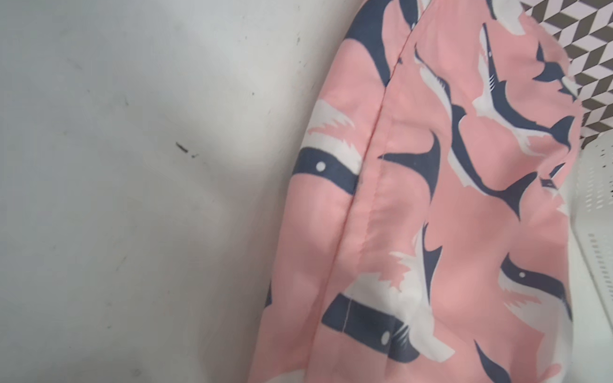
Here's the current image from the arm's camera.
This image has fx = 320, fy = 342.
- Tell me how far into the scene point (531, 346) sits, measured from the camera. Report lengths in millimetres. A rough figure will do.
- 195 mm
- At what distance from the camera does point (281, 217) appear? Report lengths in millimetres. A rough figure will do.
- 153 mm
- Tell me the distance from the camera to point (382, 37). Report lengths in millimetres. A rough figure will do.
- 177 mm
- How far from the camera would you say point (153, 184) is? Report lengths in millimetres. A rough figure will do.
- 118 mm
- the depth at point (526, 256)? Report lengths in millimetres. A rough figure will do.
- 236 mm
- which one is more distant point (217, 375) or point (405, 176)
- point (405, 176)
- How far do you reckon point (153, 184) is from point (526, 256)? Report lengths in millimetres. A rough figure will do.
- 258 mm
